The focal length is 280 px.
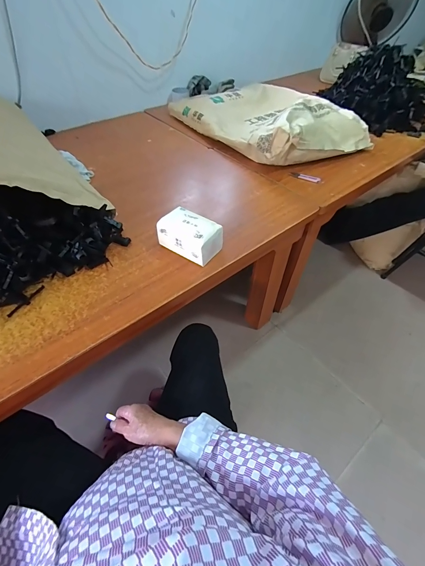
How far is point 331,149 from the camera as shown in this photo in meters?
0.905

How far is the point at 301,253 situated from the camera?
99.6cm

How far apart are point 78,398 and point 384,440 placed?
1.020 metres

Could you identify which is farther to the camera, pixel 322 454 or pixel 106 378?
pixel 106 378

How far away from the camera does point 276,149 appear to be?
85.1 cm

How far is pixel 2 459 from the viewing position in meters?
0.553

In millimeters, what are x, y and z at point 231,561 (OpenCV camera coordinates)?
(15, 215, 213)

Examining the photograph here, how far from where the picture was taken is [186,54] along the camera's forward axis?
3.912ft

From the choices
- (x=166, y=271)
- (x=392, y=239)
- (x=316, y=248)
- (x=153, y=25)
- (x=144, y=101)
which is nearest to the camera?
(x=166, y=271)

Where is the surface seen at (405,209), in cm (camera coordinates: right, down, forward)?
(87.3, -33.2, 125.2)

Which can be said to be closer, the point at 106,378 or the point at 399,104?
the point at 106,378

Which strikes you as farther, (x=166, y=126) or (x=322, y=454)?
(x=166, y=126)

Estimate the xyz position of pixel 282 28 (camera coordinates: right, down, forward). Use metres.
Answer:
(0.366, -1.327, 1.441)

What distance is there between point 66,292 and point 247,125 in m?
0.913

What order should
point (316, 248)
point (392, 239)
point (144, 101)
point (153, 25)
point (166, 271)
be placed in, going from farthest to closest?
point (316, 248), point (392, 239), point (144, 101), point (153, 25), point (166, 271)

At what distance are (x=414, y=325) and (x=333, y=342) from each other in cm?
36.1

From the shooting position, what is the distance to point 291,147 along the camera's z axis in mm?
836

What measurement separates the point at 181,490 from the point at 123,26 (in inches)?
54.41

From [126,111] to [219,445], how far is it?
52.31 inches

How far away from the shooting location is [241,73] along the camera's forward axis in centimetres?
144.0

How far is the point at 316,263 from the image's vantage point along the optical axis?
5.173 ft

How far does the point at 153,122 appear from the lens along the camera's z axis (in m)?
1.169

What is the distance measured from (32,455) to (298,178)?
0.998 m
